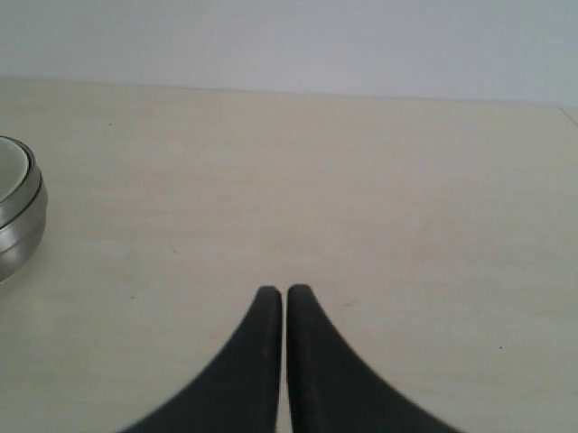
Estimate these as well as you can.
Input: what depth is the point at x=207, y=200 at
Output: 17.5 in from the camera.
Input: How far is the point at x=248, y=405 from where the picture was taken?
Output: Somewhere near 2.6 in.
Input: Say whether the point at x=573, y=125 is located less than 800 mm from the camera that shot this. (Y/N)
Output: Y
